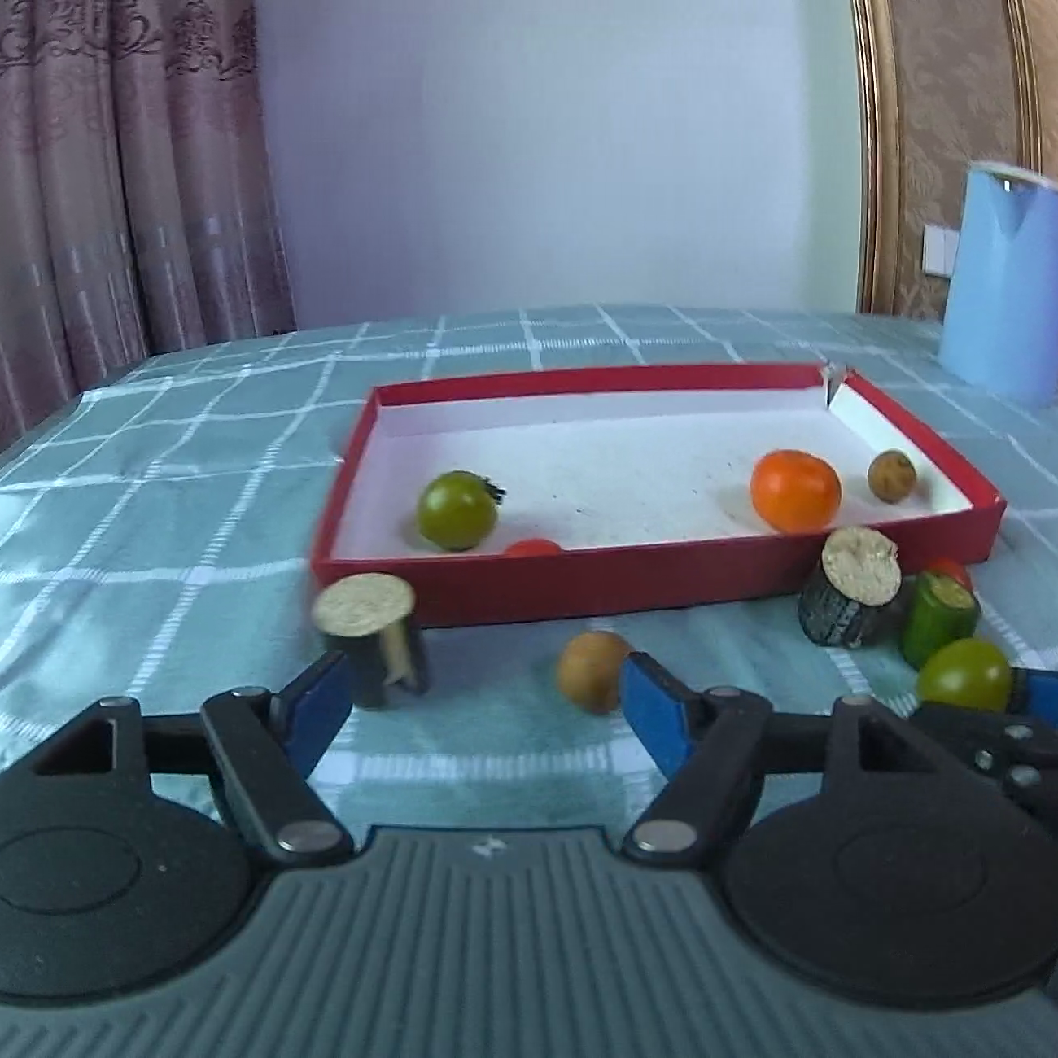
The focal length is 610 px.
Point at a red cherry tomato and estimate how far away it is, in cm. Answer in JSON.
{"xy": [535, 545], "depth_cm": 22.6}
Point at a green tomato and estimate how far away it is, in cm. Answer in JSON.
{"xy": [457, 504], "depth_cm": 25.3}
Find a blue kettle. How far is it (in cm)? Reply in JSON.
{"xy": [982, 328], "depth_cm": 42.5}
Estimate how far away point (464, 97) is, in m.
0.991
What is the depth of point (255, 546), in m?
0.282
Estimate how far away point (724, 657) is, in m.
0.201
